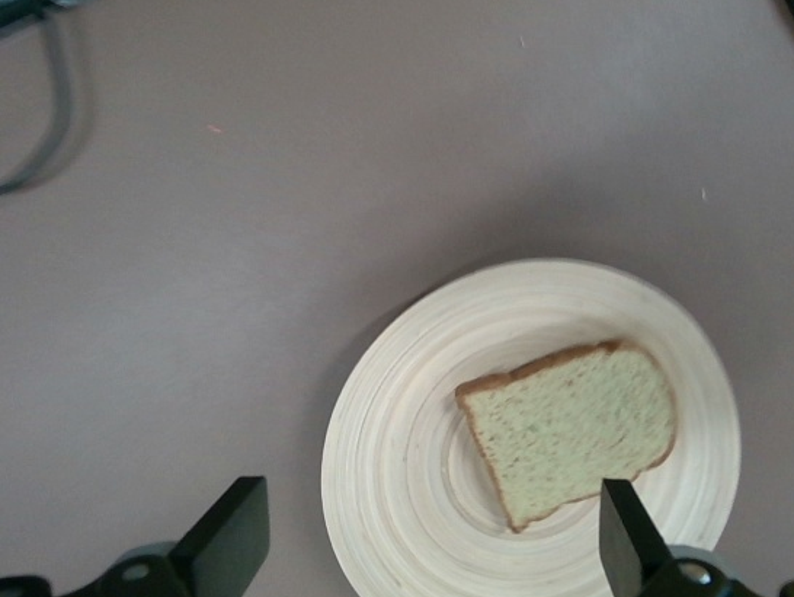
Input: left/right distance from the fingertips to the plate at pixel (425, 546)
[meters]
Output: From here, 0.023m left.
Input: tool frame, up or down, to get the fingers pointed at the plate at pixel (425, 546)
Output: The gripper should go down.
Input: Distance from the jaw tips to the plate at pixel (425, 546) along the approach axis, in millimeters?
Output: Approximately 243mm.
